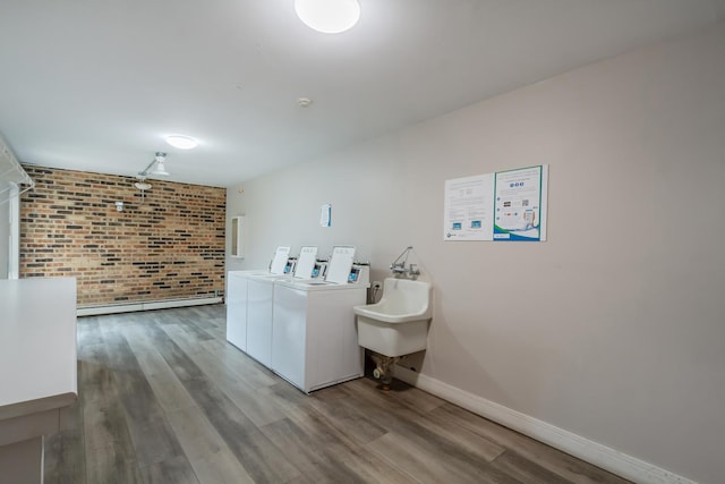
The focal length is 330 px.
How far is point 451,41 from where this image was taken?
68.7 inches

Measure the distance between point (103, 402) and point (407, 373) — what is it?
2418 mm

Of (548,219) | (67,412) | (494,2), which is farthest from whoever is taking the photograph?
(548,219)

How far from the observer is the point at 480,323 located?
95.7 inches

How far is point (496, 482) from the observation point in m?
1.74

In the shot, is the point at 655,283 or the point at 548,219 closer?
the point at 655,283

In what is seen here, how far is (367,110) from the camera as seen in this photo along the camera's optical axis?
2.65m

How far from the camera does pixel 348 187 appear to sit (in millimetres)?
3580

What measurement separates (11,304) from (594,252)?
3125mm

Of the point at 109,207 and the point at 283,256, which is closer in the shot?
the point at 283,256

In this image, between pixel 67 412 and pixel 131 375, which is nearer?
pixel 67 412

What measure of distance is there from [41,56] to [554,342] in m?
3.55

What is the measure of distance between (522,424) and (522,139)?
74.7 inches

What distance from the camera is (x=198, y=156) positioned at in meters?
4.18

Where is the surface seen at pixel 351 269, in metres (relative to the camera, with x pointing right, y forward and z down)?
(-0.10, 3.19, 0.26)

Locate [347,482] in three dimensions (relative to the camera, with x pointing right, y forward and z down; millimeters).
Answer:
(-80, 1717, 1254)

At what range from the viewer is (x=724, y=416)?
1.53 metres

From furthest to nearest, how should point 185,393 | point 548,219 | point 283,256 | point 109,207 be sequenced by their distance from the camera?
point 109,207 → point 283,256 → point 185,393 → point 548,219

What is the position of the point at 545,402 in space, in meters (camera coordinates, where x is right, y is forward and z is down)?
(1.16, 2.09, 1.02)

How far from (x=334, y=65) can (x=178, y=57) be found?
3.02 ft

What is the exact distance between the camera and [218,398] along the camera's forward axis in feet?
8.54

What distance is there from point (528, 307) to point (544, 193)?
758 mm

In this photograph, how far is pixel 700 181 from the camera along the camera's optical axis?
161 cm
